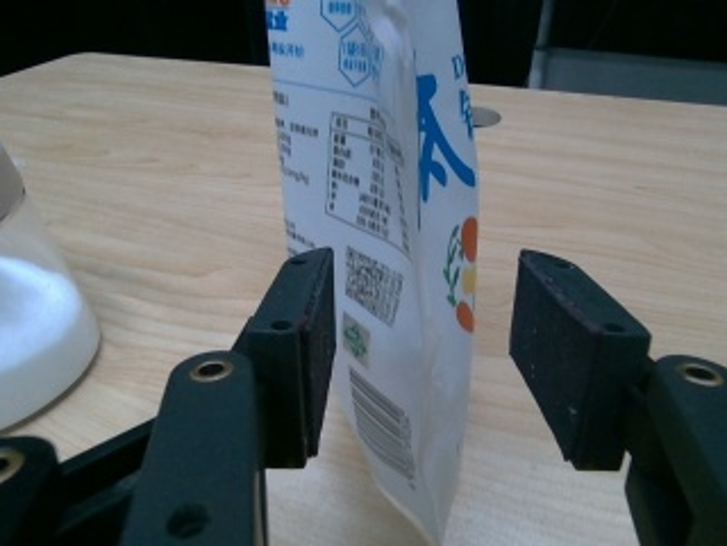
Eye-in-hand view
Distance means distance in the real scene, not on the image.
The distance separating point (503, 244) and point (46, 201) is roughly 301 mm.
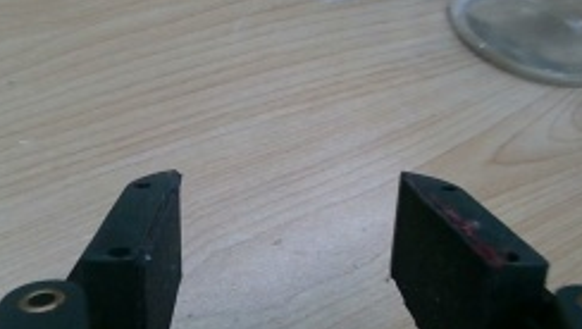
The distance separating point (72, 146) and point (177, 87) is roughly 46 mm.
